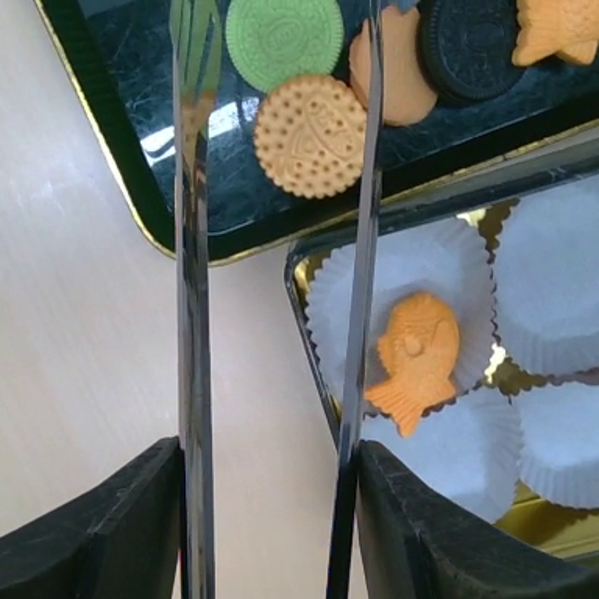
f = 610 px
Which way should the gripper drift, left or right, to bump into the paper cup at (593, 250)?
right
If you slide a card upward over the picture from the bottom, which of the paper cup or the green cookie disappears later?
the green cookie
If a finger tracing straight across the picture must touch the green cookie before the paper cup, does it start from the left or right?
left
